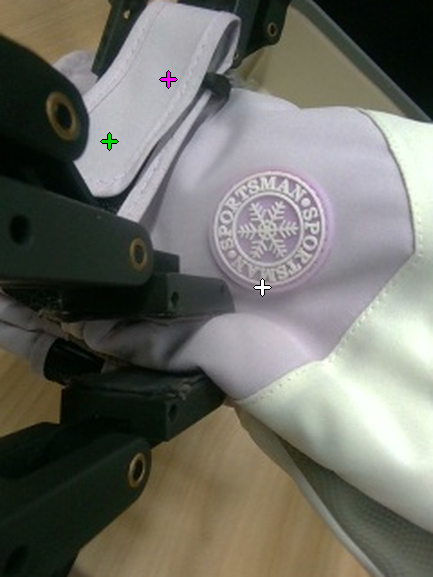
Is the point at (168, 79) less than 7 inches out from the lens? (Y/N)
Y
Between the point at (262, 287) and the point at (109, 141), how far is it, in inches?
2.1 inches
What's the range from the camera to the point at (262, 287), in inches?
3.7 inches
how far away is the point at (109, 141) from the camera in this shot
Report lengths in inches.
3.9 inches
